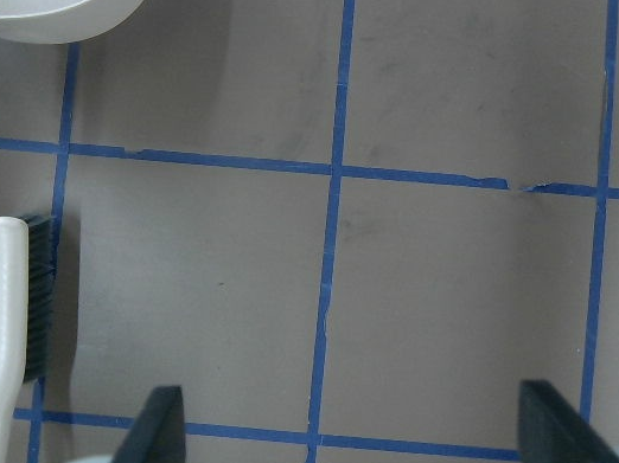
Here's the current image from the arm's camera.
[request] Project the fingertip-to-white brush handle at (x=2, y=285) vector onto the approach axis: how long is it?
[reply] The white brush handle at (x=2, y=285) is 273 millimeters ahead.
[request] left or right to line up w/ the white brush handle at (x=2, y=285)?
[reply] I'd say left.
